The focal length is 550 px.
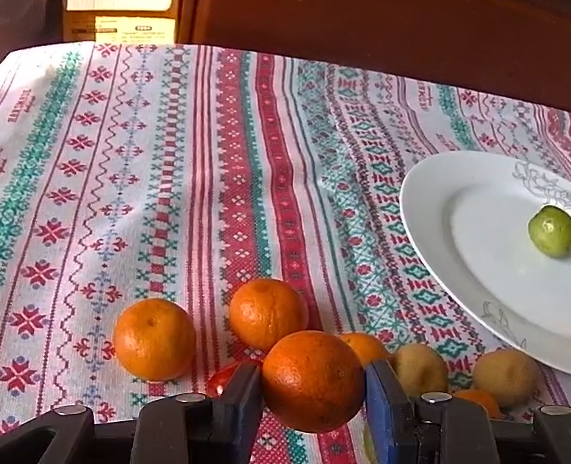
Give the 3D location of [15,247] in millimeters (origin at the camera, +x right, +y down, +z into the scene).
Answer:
(-133, 7, 248)

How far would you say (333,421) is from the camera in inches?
5.49

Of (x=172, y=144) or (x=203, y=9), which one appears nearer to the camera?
(x=172, y=144)

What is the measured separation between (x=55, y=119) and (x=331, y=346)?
0.28 metres

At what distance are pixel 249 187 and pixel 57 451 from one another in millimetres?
251

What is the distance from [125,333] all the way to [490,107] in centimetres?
40.3

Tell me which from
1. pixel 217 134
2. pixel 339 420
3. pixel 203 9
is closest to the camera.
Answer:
pixel 339 420

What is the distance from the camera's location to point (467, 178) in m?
0.37

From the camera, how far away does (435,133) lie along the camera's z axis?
1.398 feet

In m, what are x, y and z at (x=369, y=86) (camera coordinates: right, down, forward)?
(0.069, -0.122, 0.447)

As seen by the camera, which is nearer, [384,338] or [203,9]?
[384,338]

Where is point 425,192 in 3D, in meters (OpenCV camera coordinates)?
(0.087, -0.025, 0.336)

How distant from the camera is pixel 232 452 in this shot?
3.99 inches

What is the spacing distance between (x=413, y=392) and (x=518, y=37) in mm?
381

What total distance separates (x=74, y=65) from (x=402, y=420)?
1.239 feet

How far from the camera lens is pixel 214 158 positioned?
13.45 inches

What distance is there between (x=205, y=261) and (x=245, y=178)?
0.07m

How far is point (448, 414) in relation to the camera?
95mm

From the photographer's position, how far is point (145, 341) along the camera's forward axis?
0.657ft

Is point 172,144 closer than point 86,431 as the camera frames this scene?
No

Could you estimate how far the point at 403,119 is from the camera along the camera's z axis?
42.7 cm

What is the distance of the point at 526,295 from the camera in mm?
292

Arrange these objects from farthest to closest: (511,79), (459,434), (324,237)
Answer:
1. (511,79)
2. (324,237)
3. (459,434)
